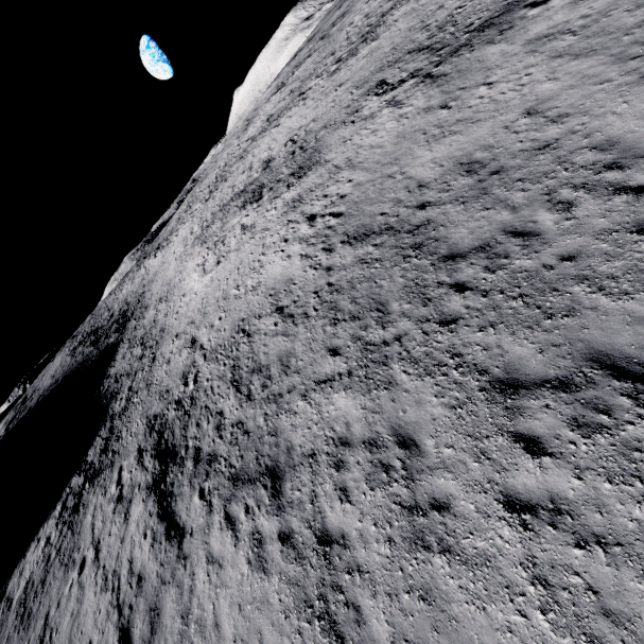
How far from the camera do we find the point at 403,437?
7.67 m

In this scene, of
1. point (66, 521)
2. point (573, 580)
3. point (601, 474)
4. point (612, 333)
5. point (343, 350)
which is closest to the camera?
point (573, 580)

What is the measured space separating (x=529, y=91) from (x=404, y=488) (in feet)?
41.4

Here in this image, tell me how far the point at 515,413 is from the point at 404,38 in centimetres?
2553

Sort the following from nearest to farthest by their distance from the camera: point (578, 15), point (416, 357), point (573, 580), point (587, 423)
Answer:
point (573, 580)
point (587, 423)
point (416, 357)
point (578, 15)

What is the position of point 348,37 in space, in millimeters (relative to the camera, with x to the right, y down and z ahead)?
(2738, -29847, 35440)

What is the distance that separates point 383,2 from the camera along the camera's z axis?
105 feet

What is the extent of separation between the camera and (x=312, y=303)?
1301 centimetres

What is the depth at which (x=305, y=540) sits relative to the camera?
7.96 metres

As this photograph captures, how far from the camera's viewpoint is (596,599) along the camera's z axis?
465cm

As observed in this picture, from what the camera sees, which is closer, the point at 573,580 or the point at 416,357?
the point at 573,580

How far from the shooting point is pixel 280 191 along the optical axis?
76.6ft

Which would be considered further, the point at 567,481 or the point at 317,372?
the point at 317,372

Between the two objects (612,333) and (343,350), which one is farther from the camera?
(343,350)

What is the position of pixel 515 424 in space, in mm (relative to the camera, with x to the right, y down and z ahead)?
(3566, 1903, 6368)

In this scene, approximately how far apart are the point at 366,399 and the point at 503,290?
166 inches

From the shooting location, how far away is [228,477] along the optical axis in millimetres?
10948

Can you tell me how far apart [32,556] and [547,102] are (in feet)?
100

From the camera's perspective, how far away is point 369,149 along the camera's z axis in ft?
55.3

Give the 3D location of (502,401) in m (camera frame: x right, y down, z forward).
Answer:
(3.52, 1.55, 6.72)

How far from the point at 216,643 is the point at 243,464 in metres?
4.14

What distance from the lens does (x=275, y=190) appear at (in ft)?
80.3

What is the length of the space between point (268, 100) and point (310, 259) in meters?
57.4
